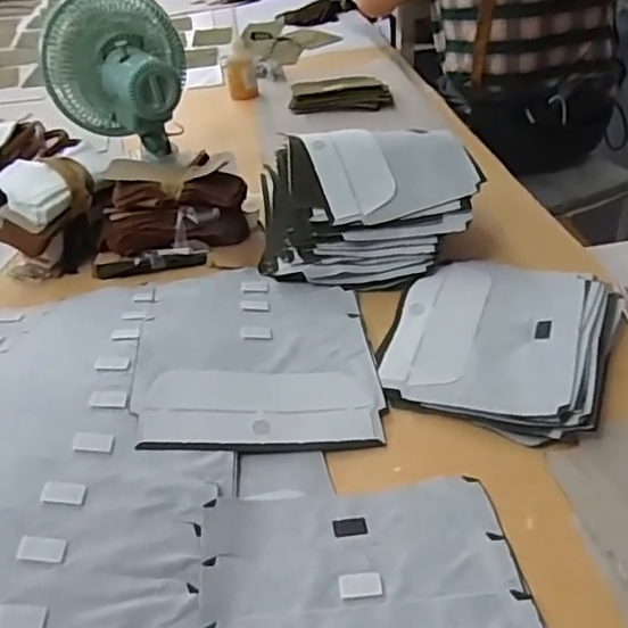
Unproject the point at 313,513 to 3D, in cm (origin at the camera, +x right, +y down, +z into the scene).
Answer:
(0.0, 17.3, 56.2)

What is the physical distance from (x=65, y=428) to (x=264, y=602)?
239 millimetres

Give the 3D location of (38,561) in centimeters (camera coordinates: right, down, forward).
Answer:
(-20.8, 18.6, 48.7)

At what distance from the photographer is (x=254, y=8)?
2084 millimetres

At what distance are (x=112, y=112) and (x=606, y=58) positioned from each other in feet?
3.21

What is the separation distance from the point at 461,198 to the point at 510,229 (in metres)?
0.13

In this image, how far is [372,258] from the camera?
80.5 centimetres

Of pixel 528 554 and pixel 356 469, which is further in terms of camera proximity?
pixel 356 469

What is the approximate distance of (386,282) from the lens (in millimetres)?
815

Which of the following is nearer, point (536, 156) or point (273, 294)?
point (273, 294)

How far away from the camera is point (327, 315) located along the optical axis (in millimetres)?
771

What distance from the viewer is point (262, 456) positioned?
60.4 cm

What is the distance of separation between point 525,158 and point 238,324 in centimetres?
89.4

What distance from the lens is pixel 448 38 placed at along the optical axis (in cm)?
136.1

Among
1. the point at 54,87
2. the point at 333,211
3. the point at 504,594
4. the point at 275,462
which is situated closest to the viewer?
the point at 504,594

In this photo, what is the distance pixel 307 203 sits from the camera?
793 mm

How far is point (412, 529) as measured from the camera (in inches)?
21.63

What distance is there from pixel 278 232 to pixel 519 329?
31.8cm

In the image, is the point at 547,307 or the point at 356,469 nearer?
the point at 356,469

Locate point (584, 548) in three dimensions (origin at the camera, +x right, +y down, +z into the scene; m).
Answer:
(0.217, 0.188, 0.518)

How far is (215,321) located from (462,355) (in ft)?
0.91

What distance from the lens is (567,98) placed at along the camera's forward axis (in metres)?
1.32

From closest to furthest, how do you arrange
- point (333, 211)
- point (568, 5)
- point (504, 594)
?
point (504, 594), point (333, 211), point (568, 5)
